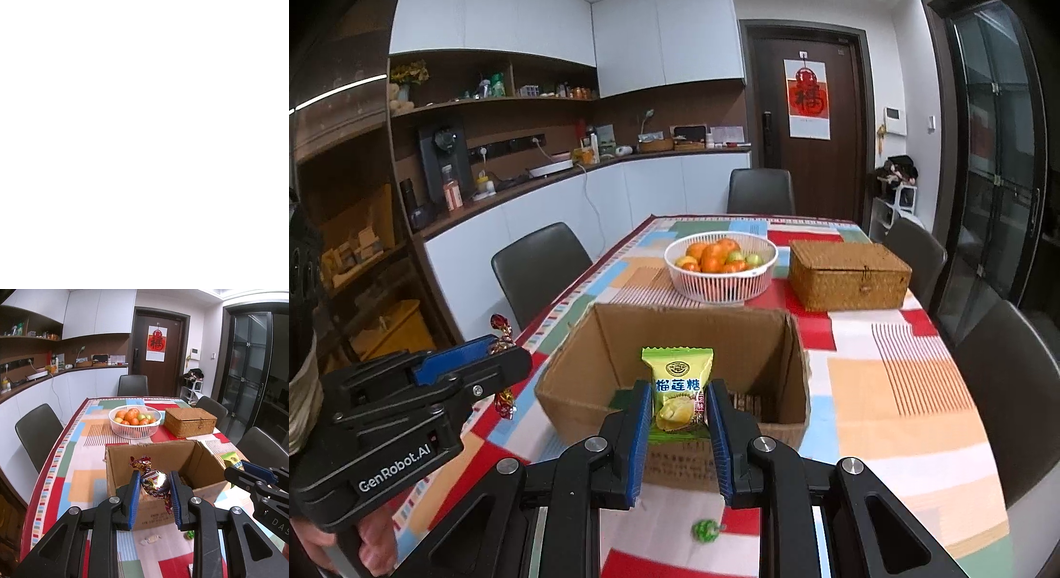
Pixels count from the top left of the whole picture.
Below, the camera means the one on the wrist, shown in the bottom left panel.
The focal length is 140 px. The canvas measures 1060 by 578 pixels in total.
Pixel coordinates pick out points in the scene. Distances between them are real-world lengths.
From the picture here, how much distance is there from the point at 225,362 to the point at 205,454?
1946mm

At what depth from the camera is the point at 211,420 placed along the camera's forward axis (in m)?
0.646

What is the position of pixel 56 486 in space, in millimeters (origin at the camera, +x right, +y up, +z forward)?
(-286, -163, 349)

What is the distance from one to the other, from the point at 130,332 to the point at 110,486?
1971 mm

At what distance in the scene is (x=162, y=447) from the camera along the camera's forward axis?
328 mm

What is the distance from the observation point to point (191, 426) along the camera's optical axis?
0.616m

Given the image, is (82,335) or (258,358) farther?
(82,335)

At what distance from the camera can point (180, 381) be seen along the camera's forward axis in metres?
2.305

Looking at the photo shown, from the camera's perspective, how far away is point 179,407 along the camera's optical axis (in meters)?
1.032

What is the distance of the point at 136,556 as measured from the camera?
20.8 centimetres

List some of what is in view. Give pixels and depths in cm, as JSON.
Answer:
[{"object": "wicker box", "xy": [190, 424], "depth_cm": 60.9}, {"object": "open cardboard box", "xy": [203, 453], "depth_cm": 32.0}, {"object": "green packet", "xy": [231, 459], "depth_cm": 13.3}, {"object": "pale wrapped candy", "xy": [150, 539], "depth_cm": 24.0}, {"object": "patchwork tablecloth", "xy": [83, 482], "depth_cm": 38.1}, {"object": "foil-wrapped candy", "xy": [154, 481], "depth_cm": 11.3}]

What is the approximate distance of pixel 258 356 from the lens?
3.165 feet

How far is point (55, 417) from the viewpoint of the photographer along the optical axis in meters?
0.836

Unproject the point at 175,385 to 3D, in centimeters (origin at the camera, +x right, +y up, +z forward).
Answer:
(57.9, 91.1, 244.2)

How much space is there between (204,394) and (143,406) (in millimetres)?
1707

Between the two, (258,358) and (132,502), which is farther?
(258,358)

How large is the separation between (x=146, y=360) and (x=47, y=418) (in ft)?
6.507

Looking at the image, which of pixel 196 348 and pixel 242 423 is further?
pixel 196 348
